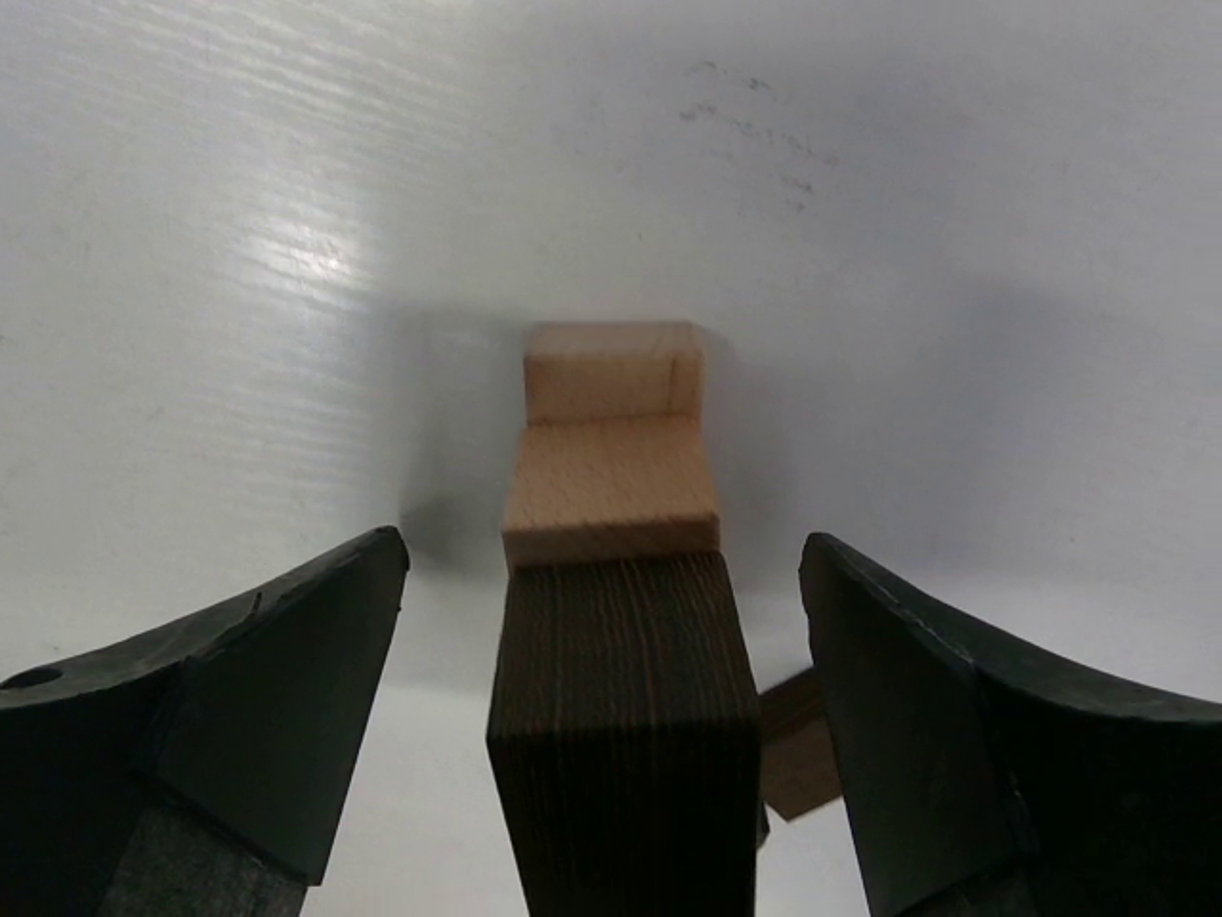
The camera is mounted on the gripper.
Query: Which vertical direction in the frame gets the larger dark block near (625, 707) over to the light tan block near (604, 488)?
Result: up
Query: Check this for me: is the light tan block near (604, 488) narrower than 4.9 centimetres? (Y/N)
Result: Y.
